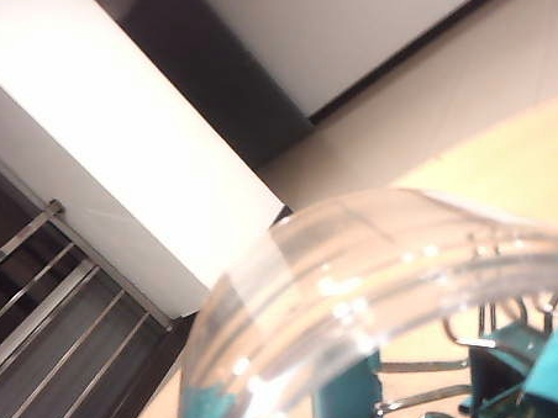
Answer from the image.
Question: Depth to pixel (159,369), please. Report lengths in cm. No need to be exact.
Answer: 331 cm

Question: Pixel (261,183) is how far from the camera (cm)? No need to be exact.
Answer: 355 cm

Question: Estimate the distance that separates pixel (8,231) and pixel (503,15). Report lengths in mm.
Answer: 3358 mm

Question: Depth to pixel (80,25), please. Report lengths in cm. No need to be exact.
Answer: 282 cm

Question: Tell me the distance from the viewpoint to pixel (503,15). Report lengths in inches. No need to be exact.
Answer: 150 in

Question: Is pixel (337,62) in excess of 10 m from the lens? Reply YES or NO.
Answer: NO

